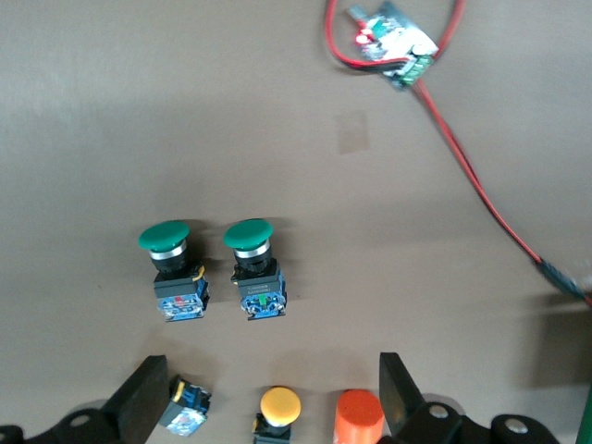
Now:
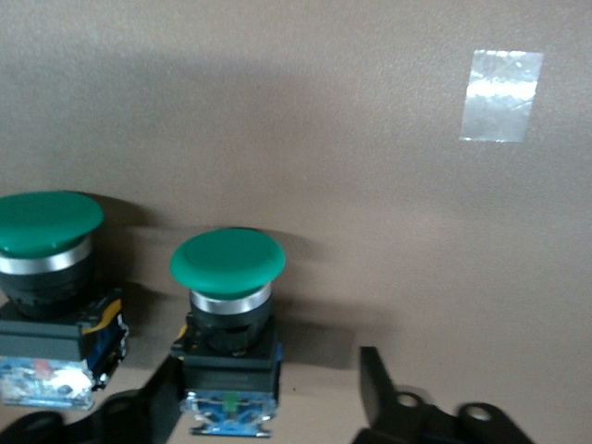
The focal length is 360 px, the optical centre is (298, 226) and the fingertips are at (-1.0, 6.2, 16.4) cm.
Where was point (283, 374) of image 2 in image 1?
[289, 289]
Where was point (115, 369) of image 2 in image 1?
[207, 302]
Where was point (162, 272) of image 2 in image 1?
[218, 249]
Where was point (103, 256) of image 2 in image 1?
[191, 248]
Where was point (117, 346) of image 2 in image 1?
[206, 290]
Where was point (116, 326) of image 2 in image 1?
[203, 280]
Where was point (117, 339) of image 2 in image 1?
[205, 286]
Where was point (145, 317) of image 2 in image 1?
[215, 274]
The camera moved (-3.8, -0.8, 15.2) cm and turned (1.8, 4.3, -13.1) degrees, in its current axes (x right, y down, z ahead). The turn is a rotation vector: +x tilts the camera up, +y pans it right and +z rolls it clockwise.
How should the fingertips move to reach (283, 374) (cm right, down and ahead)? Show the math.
Same point in image 1: (289, 289)
Lens distortion: small
Corrected for the turn = (289, 289) rotated by (-1.8, -4.3, 13.1) degrees = (246, 294)
Disparity in y = 294 - 374 = -80 px
Pixels from centre = 294 - 226 = 68 px
Depth = (focal length · move down - pixels from centre · move ahead) / disparity = (360 · (-0.8) - 68 · 15.2) / (-80) = (-288 - 1033.6) / (-80) = -1321.6 / (-80) = 16.5 cm
Right of the camera = (x - centre x) · depth / focal length = (283 - 298) · 16.5 / 360 = -0.7 cm
Down from the camera = (y - centre y) · depth / focal length = (374 - 226) · 16.5 / 360 = 6.8 cm
From the fingertips = (right, down, depth) - fingertips = (-0.7, 6.8, 16.5) - (-1.0, 6.2, 16.4) = (0.3, 0.6, 0.1) cm
Between the fingers? yes
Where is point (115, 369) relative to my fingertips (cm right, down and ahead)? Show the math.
Same point in image 1: (207, 302)
Lens distortion: small
Corrected for the turn = (207, 302) rotated by (-1.8, -4.3, 13.1) degrees = (160, 289)
Disparity in y = 289 - 369 = -80 px
Pixels from centre = 289 - 226 = 63 px
Depth = (focal length · move down - pixels from centre · move ahead) / disparity = (360 · (-0.8) - 63 · 15.2) / (-80) = (-288 - 957.6) / (-80) = -1245.6 / (-80) = 15.6 cm
Right of the camera ≈ -8.1 cm
Down from the camera ≈ 6.3 cm
From the fingertips = (right, down, depth) - fingertips = (-8.1, 6.3, 15.6) - (-1.0, 6.2, 16.4) = (-7.1, 0.1, -0.8) cm
Between the fingers? no
